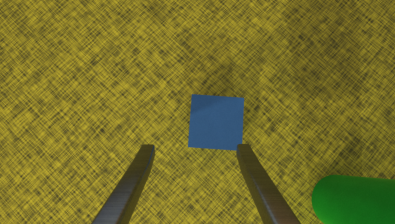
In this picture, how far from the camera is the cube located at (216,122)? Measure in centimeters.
About 18.3cm.
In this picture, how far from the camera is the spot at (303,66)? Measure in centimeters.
About 23.5cm.
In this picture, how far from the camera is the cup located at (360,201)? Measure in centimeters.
About 15.0cm.
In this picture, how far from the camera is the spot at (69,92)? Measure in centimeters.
About 23.1cm.
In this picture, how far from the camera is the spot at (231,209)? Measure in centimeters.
About 21.6cm.
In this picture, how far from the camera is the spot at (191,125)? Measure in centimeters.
About 18.3cm.
